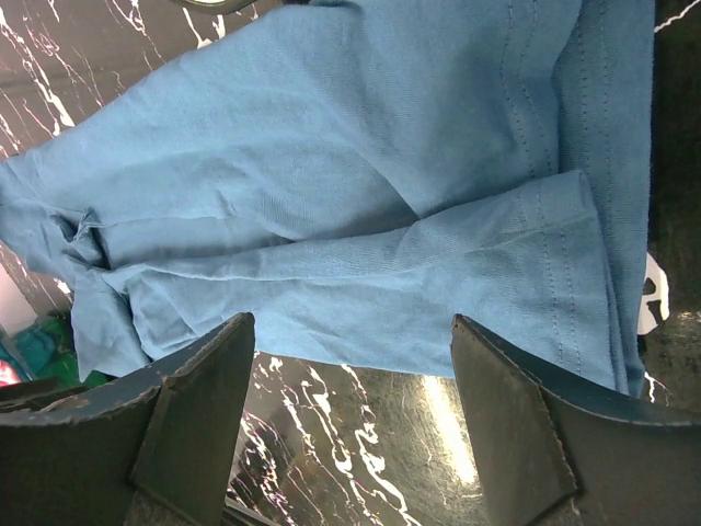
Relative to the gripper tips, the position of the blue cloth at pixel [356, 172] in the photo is higher.
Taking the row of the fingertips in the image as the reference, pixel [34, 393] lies below it.
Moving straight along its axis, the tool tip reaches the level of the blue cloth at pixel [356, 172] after 7 cm.
